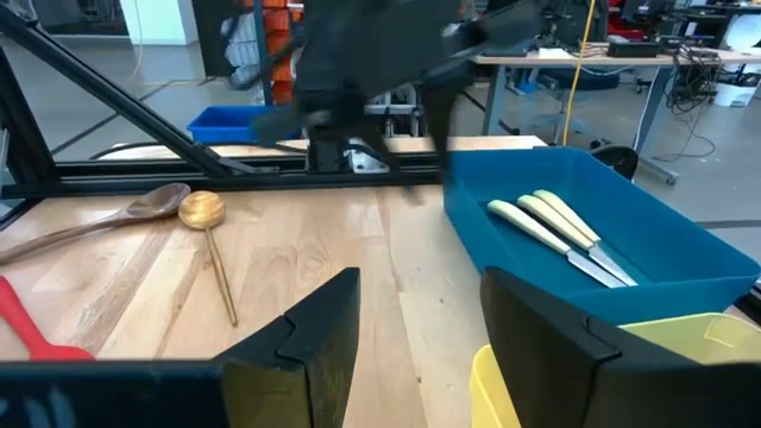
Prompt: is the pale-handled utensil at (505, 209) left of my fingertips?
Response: No

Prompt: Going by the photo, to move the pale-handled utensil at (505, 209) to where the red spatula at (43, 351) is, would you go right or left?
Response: Left

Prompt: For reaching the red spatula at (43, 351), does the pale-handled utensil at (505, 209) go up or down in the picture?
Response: Down

